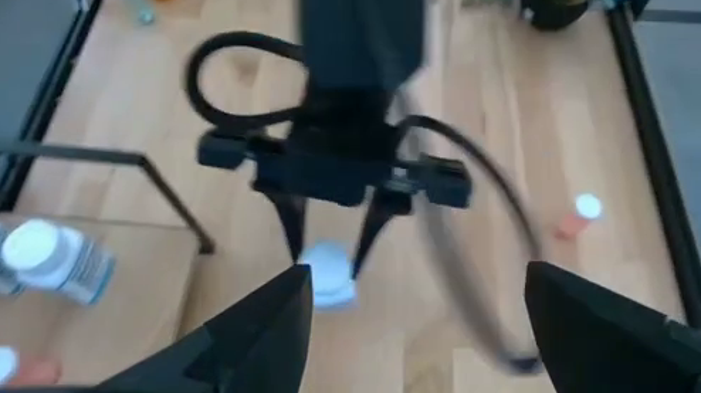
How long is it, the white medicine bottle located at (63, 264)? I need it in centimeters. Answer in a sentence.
The longest measurement of the white medicine bottle located at (63, 264) is around 8.6cm.
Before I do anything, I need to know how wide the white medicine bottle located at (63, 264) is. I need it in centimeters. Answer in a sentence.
A grasp on the white medicine bottle located at (63, 264) requires a jaw opening of about 5.1cm.
